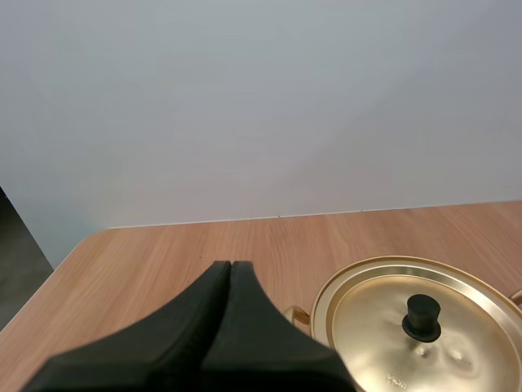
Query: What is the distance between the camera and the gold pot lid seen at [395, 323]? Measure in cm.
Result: Measured from the camera, the gold pot lid seen at [395, 323] is 25 cm away.
